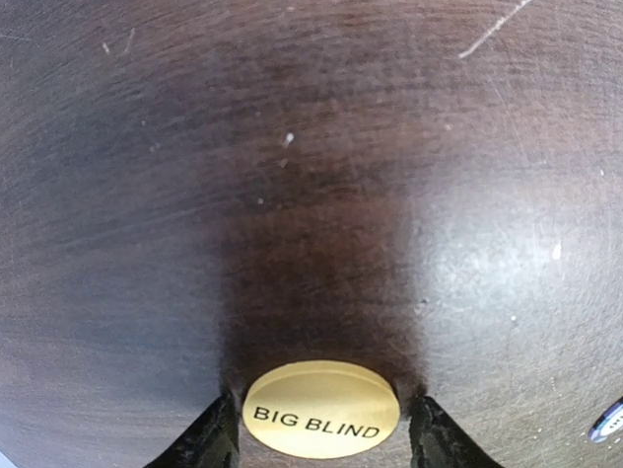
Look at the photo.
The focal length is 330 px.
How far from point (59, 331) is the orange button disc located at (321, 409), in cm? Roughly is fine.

~9 cm

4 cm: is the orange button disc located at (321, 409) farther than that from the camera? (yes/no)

Yes.

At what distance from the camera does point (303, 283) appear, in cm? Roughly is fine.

The depth is 7 cm.

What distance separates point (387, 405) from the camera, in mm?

84 mm or so.

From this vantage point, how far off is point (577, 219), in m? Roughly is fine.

0.07 m, roughly.

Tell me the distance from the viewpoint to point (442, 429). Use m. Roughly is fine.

Maybe 0.07 m.

